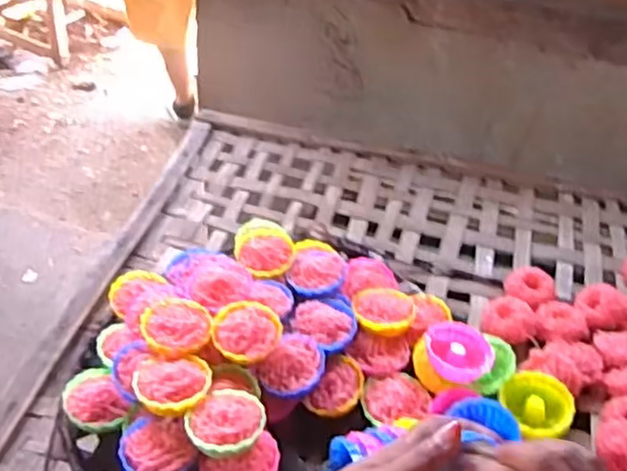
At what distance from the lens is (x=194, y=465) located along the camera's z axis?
527 millimetres

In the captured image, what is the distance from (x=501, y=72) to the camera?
1.01m

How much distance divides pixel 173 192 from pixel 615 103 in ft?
2.07

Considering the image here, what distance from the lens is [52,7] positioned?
2415 millimetres

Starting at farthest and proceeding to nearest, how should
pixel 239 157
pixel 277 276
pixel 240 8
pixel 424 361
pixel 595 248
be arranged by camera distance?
pixel 240 8
pixel 239 157
pixel 595 248
pixel 277 276
pixel 424 361

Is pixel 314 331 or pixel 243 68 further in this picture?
pixel 243 68

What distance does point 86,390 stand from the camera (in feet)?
1.95

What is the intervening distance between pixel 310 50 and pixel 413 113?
0.19 meters

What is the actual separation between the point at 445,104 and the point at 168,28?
117.4cm

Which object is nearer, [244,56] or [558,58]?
[558,58]

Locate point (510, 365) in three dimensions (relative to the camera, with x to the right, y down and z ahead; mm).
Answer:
(181, 120, 631)

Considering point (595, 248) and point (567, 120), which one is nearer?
point (595, 248)

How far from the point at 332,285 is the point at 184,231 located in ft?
0.73

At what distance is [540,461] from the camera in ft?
1.20

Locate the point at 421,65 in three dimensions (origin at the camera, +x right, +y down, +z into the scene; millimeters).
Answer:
(164, -259, 1046)

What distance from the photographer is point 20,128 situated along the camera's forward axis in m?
2.14

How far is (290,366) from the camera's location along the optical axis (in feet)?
1.97

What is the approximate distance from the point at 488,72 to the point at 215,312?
61.3 centimetres

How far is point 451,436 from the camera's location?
392 mm

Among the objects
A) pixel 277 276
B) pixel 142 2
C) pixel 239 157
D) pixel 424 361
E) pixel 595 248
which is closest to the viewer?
pixel 424 361

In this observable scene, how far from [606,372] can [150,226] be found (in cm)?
51.4

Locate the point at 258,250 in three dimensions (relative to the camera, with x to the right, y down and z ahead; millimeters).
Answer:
(-57, 15, 708)

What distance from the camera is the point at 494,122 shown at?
3.464ft
